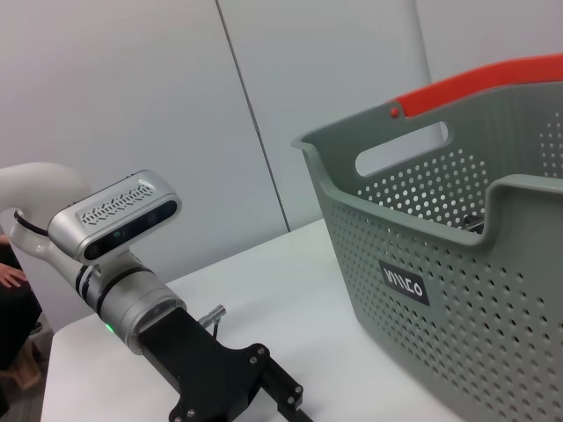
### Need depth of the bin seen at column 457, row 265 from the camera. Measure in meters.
0.298 m

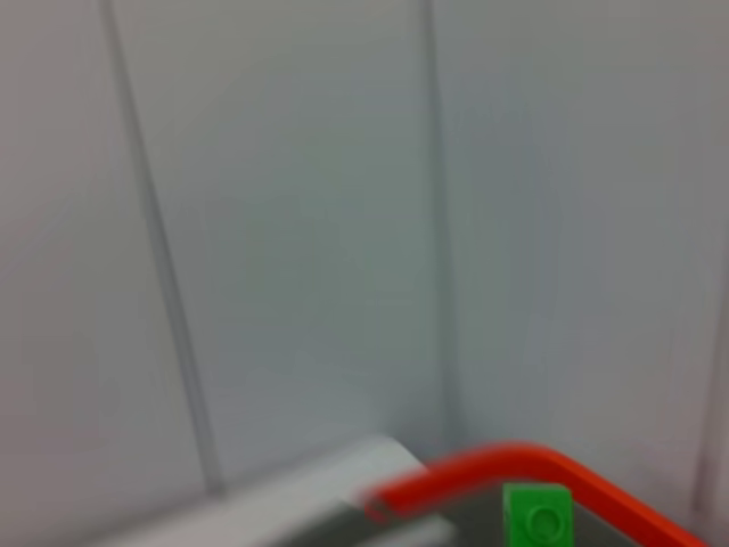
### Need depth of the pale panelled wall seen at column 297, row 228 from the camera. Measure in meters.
0.671 m

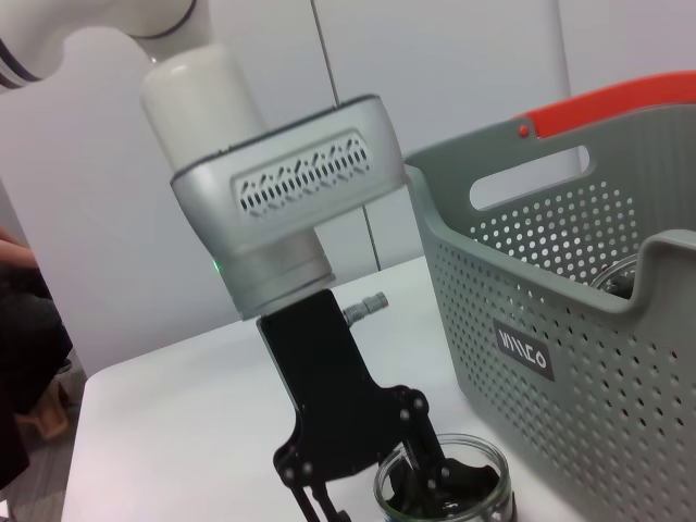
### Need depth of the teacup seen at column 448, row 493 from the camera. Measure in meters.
0.381 m

